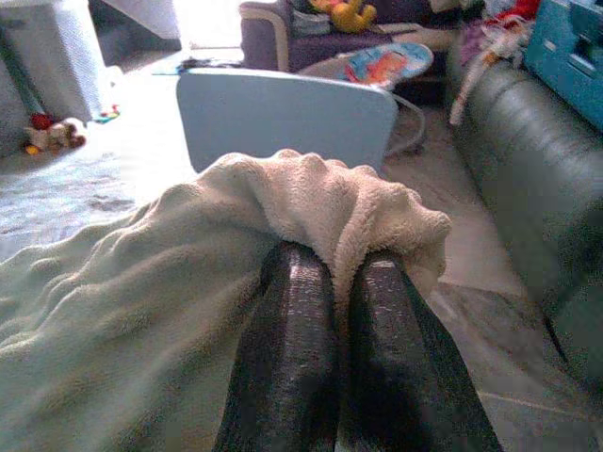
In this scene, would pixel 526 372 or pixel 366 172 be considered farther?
pixel 526 372

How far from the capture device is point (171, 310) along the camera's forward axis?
0.098 meters

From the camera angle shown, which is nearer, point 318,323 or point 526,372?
point 318,323

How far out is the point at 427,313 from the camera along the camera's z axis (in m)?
0.067

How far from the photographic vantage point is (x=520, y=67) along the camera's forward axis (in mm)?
1105

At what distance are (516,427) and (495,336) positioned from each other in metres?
0.198

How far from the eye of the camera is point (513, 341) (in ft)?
3.023

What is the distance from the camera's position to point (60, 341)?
9.3cm

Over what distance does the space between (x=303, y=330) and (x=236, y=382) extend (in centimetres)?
1.4

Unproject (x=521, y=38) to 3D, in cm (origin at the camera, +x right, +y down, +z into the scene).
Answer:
(63.9, -54.0, 112.8)

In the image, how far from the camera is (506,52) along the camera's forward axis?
1.148 metres

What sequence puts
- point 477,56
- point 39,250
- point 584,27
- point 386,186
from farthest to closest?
point 477,56 → point 584,27 → point 39,250 → point 386,186

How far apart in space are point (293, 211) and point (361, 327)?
3.4 centimetres

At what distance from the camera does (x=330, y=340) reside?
0.060 metres

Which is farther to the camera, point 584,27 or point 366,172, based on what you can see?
point 584,27

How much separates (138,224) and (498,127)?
1112mm

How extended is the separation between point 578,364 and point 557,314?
0.106m

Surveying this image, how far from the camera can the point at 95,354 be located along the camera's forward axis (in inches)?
3.57

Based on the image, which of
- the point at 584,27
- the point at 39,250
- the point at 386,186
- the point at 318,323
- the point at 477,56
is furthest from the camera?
the point at 477,56

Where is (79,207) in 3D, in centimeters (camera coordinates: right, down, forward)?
(-78.1, -5.1, 134.1)

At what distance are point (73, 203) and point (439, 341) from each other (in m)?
1.543

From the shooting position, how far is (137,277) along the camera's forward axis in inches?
3.88

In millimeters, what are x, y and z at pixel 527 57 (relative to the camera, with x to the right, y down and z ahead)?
(617, -454, 1062)
